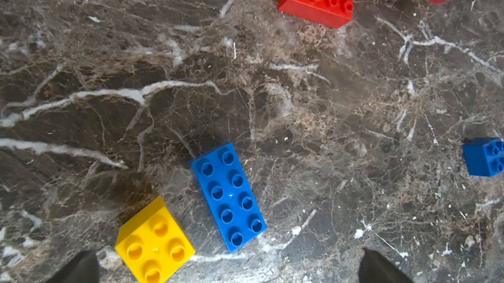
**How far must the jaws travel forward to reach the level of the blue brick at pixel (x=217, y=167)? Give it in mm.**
Roughly 83 millimeters.

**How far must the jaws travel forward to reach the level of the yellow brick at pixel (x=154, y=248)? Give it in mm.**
Roughly 36 millimeters.

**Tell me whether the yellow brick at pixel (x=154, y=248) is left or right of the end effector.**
Left, I think.

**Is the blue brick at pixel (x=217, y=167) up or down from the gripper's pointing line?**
In the gripper's frame, pointing straight at the blue brick at pixel (x=217, y=167) requires the gripper to move down.

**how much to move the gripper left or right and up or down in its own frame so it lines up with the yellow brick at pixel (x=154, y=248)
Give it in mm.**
Move the gripper 40 millimeters left and 36 millimeters down.

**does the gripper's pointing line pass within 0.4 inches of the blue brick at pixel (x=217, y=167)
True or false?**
False.

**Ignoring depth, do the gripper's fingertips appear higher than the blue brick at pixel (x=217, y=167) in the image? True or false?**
False.

